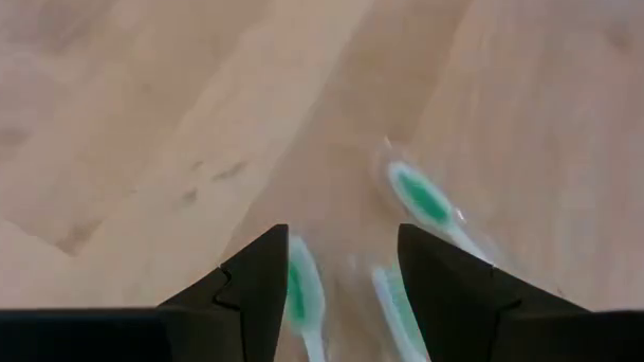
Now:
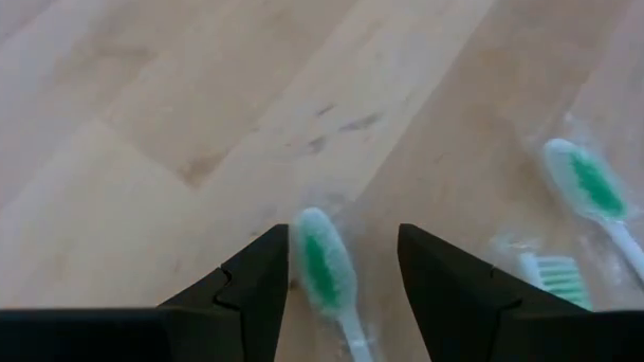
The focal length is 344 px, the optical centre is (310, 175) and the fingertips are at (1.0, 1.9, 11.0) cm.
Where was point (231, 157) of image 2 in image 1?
[109, 220]
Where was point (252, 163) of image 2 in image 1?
[130, 222]
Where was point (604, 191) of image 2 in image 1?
[435, 202]
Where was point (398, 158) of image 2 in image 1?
[265, 197]
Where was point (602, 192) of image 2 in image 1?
[434, 203]
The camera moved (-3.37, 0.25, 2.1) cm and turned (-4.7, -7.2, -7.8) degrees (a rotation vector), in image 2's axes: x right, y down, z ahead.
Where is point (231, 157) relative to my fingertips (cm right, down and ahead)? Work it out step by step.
In image 1: (109, 220)
Lens distortion: small
Without the rotation = (109, 220) rotated by (4.7, 7.2, 7.8) degrees = (162, 167)
Parallax in x = 162 - 231 = -69 px
Pixels from centre = 162 - 310 = -148 px
Depth = (focal length * move right - pixels from centre * move ahead) / parallax = (344 * (-3.37) - (-148) * 2.1) / (-69) = (-1159.28 - (-310.8)) / (-69) = -848.48 / (-69) = 12.3 cm
Right of the camera = (x - centre x) * depth / focal length = (231 - 310) * 12.3 / 344 = -2.8 cm
Down from the camera = (y - centre y) * depth / focal length = (157 - 175) * 12.3 / 344 = -0.6 cm
From the fingertips = (right, down, depth) - fingertips = (-2.8, -0.6, 12.3) - (1.0, 1.9, 11.0) = (-3.8, -2.5, 1.3) cm
Would closing now pinch that exact spot? no
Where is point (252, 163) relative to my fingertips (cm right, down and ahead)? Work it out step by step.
In image 1: (130, 222)
Lens distortion: small
Without the rotation = (130, 222) rotated by (4.7, 7.2, 7.8) degrees = (180, 171)
Parallax in x = 180 - 252 = -72 px
Pixels from centre = 180 - 310 = -130 px
Depth = (focal length * move right - pixels from centre * move ahead) / parallax = (344 * (-3.37) - (-130) * 2.1) / (-72) = (-1159.28 - (-273)) / (-72) = -886.28 / (-72) = 12.3 cm
Right of the camera = (x - centre x) * depth / focal length = (252 - 310) * 12.3 / 344 = -2.1 cm
Down from the camera = (y - centre y) * depth / focal length = (163 - 175) * 12.3 / 344 = -0.4 cm
From the fingertips = (right, down, depth) - fingertips = (-2.1, -0.4, 12.3) - (1.0, 1.9, 11.0) = (-3.1, -2.3, 1.3) cm
Would closing now pinch that exact spot? no
